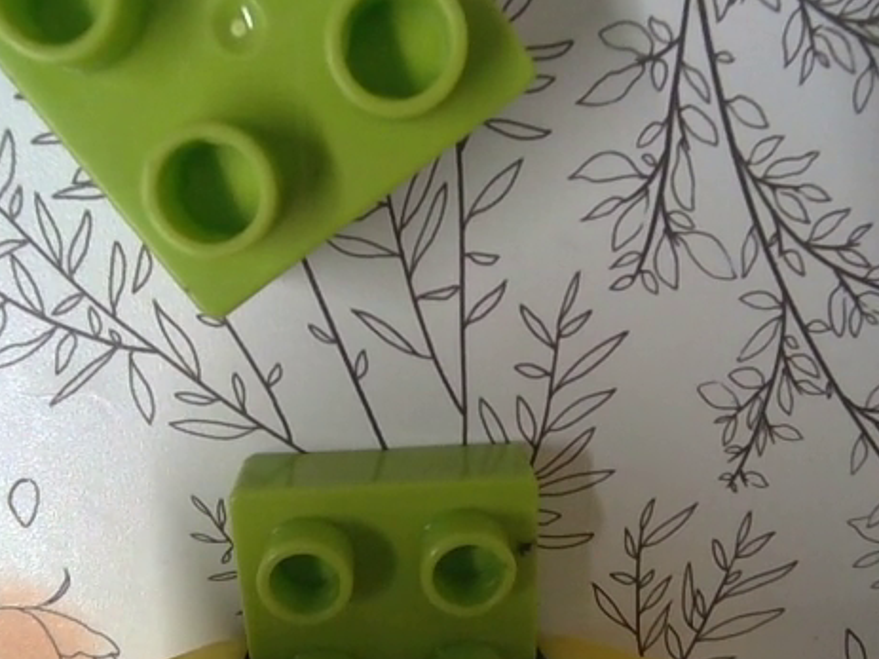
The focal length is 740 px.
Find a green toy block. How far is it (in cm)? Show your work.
Position in the image: (388, 570)
Endpoints: (249, 645), (536, 645)
Span in the image = 536 - 249 = 287 px
True span ≈ 3.1 cm
Distance from the camera = focal length * true span / span in the image = 740 * 3.1 / 287 = 8.0 cm
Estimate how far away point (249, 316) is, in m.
0.079
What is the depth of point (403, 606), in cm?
8.0
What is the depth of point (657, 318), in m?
0.079
